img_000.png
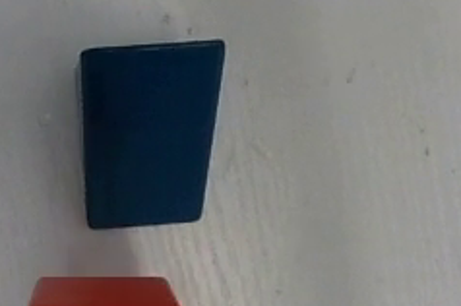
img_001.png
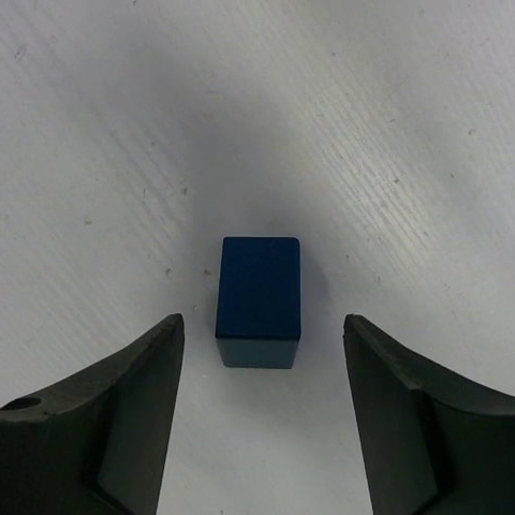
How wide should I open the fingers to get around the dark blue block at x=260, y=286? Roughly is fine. 1 inch
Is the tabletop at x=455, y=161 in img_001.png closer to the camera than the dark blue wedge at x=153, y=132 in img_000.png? yes
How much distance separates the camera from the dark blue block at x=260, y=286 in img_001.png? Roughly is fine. 6 inches
